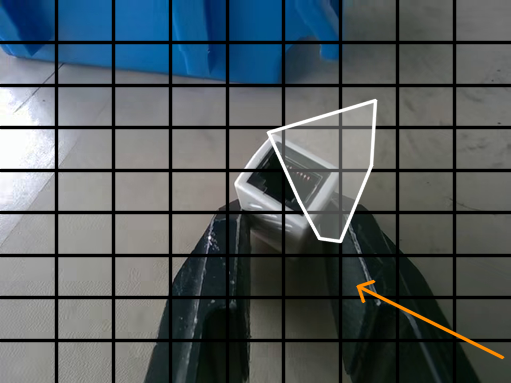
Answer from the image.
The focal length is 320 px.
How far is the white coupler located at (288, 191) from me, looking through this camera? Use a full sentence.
From where the picture was taken, the white coupler located at (288, 191) is about 8.5 cm away.
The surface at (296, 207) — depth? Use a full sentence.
In this image, the depth of the surface at (296, 207) is roughly 8.2 cm.
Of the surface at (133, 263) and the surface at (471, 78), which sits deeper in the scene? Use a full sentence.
Checking the surface at (133, 263) against the surface at (471, 78), the farther from the camera turns out to be the surface at (471, 78).
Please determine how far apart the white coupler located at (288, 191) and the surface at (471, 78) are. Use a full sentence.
From the white coupler located at (288, 191) to the surface at (471, 78) it is 12.8 cm.
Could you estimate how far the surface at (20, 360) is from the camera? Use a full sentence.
Seen from the camera, the surface at (20, 360) lies at a depth of 8.3 cm.
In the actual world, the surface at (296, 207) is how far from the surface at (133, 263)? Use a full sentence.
The distance from the surface at (296, 207) to the surface at (133, 263) is 5.6 cm.
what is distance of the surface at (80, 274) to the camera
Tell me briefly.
The depth of the surface at (80, 274) is 9.8 cm.
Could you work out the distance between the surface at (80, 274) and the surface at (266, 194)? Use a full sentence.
The straight-line distance between the surface at (80, 274) and the surface at (266, 194) is 6.4 cm.
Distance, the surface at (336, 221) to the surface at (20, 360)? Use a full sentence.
The distance from the surface at (336, 221) to the surface at (20, 360) is 9.3 cm.
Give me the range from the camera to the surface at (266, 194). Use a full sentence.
Seen from the camera, the surface at (266, 194) lies at a depth of 8.4 cm.
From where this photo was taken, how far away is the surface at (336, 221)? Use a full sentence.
The range from the camera to the surface at (336, 221) is 8.9 cm.
